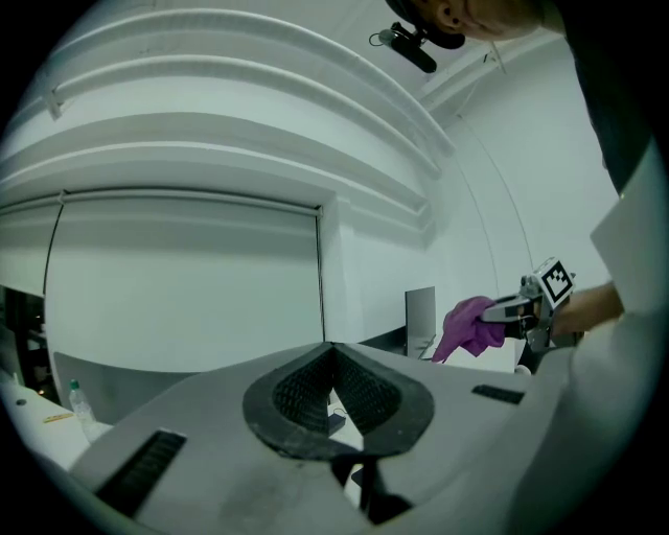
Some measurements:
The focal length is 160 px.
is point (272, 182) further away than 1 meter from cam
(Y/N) N
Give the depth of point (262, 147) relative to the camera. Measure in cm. 67.1 centimeters
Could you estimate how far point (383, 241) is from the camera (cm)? 102.0 centimeters
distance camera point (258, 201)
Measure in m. 0.776 meters
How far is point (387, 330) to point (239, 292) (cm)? 84.1 centimeters
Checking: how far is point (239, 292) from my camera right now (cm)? 68.4 centimeters
